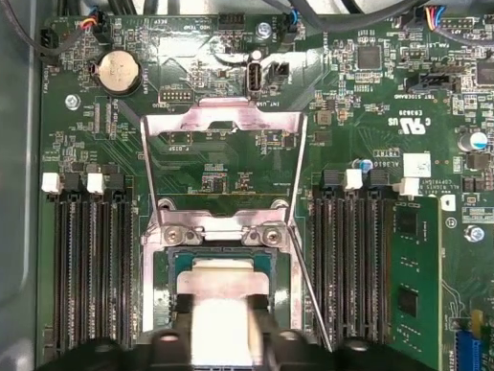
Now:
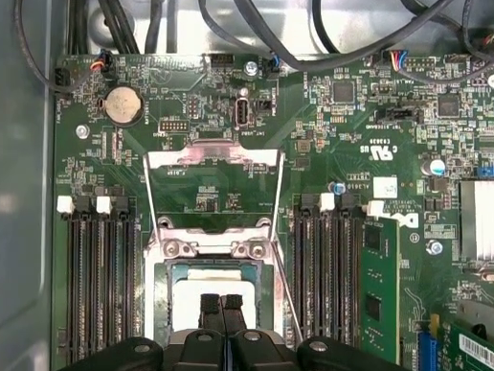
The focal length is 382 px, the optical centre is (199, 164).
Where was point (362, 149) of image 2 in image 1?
[390, 121]
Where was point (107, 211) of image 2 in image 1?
[100, 190]
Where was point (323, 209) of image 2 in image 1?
[348, 188]
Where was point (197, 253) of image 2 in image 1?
[203, 240]
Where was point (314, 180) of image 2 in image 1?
[336, 157]
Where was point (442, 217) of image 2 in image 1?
[483, 199]
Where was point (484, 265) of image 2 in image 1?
out of view
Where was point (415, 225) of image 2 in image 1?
[452, 208]
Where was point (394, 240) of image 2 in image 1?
[435, 222]
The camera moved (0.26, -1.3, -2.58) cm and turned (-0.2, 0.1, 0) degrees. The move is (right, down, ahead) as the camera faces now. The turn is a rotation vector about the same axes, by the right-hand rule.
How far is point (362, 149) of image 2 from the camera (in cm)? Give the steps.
In image 1: (390, 121)
Lens distortion: small
With the camera's turn undone = (390, 121) rotated by (0.2, -0.1, 0) degrees = (389, 120)
Shift in y = 120 - 149 = -29 px
Pixels from centre = 120 - 164 = -44 px
Depth = (focal length × move down - pixels from centre × move ahead) / shift = (382 × (-1.3) - (-44) × (-2.58)) / (-29) = (-496.6 - 113.52) / (-29) = -610.12 / (-29) = 21.0 cm
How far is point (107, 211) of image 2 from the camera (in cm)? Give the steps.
In image 1: (100, 190)
Lens distortion: small
With the camera's turn undone = (100, 190) rotated by (0.2, -0.1, 0) degrees = (99, 189)
Shift in y = 189 - 211 = -22 px
Pixels from centre = 189 - 164 = 25 px
Depth = (focal length × move down - pixels from centre × move ahead) / shift = (382 × (-1.3) - 25 × (-2.58)) / (-22) = (-496.6 - (-64.5)) / (-22) = -432.1 / (-22) = 19.6 cm
